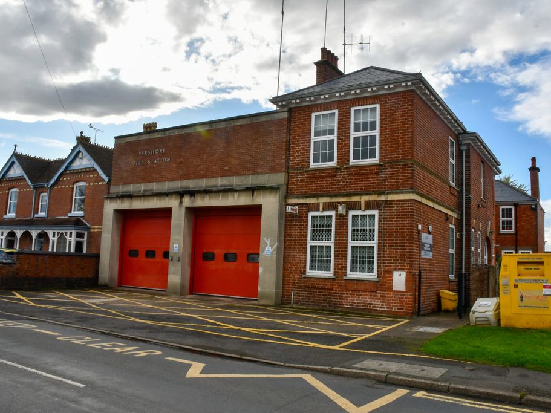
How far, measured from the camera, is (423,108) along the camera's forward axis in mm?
16269

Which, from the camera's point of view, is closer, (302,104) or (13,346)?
(13,346)

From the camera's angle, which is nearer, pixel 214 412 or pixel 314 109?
pixel 214 412

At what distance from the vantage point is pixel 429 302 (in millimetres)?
15908

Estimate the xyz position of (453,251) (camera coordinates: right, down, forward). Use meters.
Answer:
(7.34, 1.86, 19.29)

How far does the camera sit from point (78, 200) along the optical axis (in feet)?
91.9

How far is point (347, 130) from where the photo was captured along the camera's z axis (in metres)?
16.4

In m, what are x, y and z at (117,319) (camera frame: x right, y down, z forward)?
(-4.40, 3.14, 13.25)

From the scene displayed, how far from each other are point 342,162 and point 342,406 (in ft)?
36.4

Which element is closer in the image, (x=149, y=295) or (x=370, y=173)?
(x=370, y=173)

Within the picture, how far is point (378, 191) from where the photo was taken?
50.5ft

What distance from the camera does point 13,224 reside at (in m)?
30.8

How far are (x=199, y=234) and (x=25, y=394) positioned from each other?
1415 cm

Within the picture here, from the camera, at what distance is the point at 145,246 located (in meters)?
22.4

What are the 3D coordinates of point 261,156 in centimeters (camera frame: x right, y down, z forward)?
(-53, -195, 1833)

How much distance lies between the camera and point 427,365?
26.9 ft

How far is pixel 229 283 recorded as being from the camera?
19.2 metres

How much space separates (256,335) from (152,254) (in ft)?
39.6

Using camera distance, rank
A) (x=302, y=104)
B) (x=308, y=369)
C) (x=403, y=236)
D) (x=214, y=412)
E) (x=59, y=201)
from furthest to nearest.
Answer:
(x=59, y=201) → (x=302, y=104) → (x=403, y=236) → (x=308, y=369) → (x=214, y=412)

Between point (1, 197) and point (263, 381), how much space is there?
107ft

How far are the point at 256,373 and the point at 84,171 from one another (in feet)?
75.2

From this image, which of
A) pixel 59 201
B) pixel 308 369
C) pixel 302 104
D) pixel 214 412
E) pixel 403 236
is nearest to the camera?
pixel 214 412

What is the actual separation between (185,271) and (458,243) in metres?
11.5
